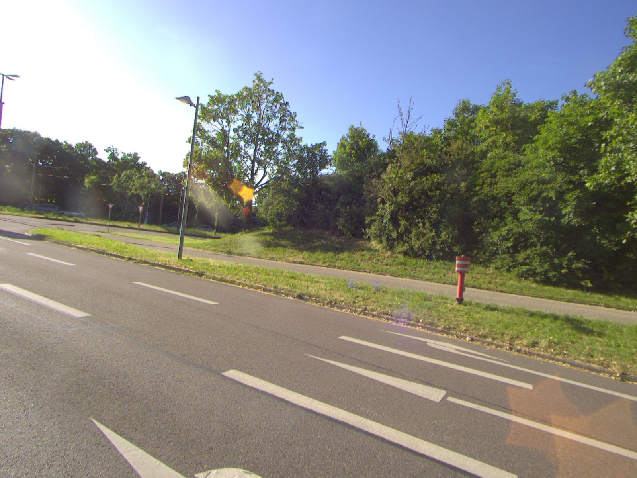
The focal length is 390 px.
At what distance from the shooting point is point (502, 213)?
17839 mm

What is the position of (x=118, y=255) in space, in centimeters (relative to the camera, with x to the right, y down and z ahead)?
(-807, 65, 1539)

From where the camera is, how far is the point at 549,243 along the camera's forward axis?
15959 mm

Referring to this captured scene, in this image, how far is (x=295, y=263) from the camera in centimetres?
1953

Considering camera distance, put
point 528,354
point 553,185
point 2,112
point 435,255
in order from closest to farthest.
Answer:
point 528,354 < point 553,185 < point 435,255 < point 2,112

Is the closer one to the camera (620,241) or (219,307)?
(219,307)

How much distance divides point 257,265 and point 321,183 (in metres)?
11.2

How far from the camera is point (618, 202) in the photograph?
15.3m

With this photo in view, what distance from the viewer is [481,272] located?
1700 cm

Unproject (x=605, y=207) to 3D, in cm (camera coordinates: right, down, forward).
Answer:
(1057, -110, 1516)

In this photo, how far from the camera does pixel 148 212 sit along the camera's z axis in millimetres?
76520

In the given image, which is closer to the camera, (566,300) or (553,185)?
(566,300)

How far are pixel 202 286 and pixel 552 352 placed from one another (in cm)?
849

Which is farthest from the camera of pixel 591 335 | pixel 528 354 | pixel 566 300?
pixel 566 300

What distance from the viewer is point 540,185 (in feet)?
55.6

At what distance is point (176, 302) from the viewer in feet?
26.6

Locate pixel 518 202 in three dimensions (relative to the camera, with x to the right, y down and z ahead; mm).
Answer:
(8416, -1464, 17104)

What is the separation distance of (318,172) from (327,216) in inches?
124

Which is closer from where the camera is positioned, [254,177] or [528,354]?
[528,354]

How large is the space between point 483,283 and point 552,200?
169 inches

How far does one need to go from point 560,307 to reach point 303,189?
17634 mm

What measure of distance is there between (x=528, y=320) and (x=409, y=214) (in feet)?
37.7

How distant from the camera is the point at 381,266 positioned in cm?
1815
